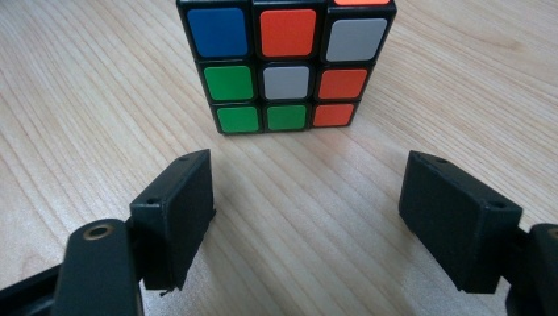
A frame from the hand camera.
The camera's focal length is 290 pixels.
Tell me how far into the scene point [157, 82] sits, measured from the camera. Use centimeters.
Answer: Approximately 13.4 cm.
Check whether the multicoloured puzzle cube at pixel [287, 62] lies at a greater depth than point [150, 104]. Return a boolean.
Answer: False
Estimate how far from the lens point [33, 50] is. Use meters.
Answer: Approximately 0.145 m.
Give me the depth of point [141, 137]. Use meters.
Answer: Approximately 0.119 m.
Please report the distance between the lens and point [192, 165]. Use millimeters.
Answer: Approximately 76 mm.
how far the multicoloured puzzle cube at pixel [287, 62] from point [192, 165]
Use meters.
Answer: Approximately 0.038 m.
